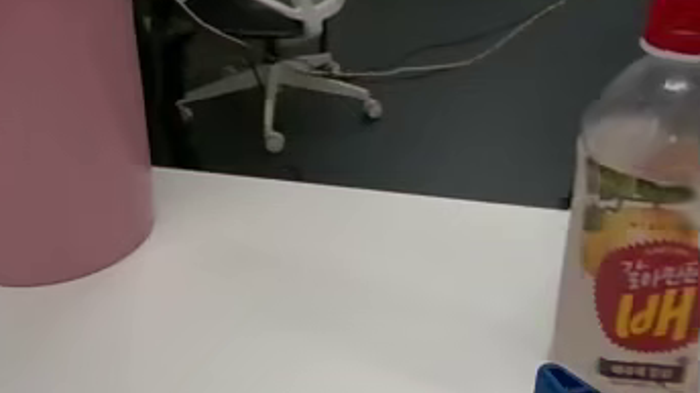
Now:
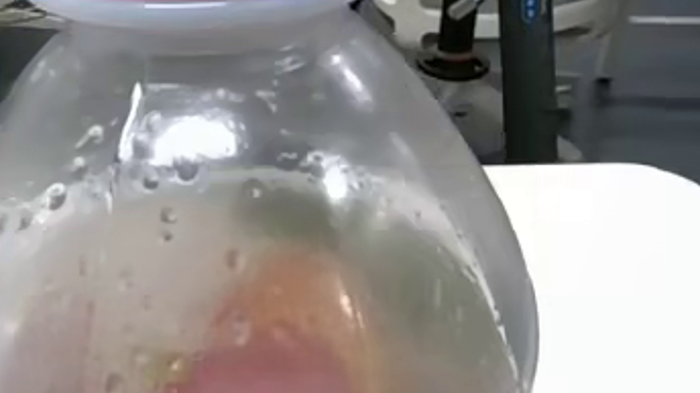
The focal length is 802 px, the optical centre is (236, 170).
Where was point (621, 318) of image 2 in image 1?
out of view
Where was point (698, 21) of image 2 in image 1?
out of view
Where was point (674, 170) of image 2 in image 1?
out of view
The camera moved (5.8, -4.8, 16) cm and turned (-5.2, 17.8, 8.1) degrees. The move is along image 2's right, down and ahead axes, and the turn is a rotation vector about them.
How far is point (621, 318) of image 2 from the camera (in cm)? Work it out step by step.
Same point in image 1: out of view, so can't triangulate
Depth by eye ≈ 33.2 cm
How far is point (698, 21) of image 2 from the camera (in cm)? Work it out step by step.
Same point in image 1: out of view, so can't triangulate
Depth by eye ≈ 242.8 cm
